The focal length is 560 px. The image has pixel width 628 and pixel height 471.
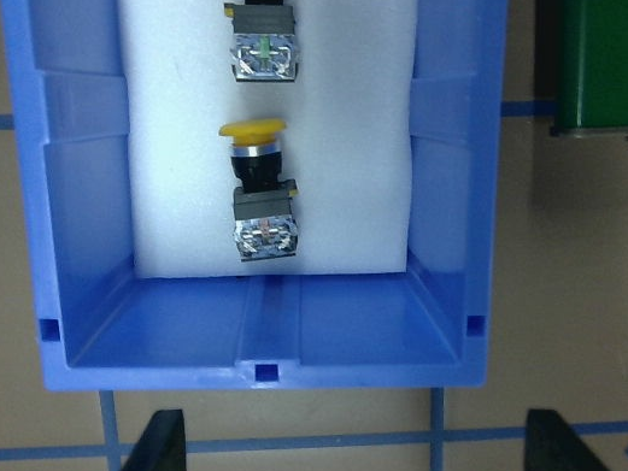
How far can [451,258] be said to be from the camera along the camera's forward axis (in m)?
0.290

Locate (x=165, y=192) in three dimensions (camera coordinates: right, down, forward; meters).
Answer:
(-0.091, -0.027, 0.343)

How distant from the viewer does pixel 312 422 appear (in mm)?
406

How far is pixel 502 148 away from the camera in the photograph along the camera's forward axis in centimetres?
35.9

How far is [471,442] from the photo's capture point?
412 mm

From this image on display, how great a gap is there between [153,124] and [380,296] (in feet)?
0.564

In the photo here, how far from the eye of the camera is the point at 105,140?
12.21 inches

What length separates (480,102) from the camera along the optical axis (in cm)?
25.4

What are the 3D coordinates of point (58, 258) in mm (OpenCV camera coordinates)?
(-121, 11, 266)

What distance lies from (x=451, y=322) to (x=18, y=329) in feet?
0.924

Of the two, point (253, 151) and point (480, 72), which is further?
point (253, 151)

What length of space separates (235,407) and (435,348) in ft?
0.563

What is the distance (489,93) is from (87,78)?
0.658 feet

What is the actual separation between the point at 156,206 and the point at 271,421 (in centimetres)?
17.5

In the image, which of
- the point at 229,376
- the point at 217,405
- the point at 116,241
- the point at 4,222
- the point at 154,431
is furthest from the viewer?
the point at 217,405

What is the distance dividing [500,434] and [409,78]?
26.3 cm

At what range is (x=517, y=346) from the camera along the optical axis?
15.53 inches

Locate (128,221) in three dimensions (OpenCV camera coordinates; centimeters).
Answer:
(-11.4, -0.9, 34.3)

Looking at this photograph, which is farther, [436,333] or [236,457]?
[236,457]

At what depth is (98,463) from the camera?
39.9 cm

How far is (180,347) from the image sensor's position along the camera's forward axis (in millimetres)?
293

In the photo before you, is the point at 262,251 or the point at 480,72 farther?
the point at 262,251

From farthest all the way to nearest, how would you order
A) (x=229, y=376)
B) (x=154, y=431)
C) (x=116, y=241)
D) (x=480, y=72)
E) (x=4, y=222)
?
(x=4, y=222), (x=116, y=241), (x=229, y=376), (x=480, y=72), (x=154, y=431)
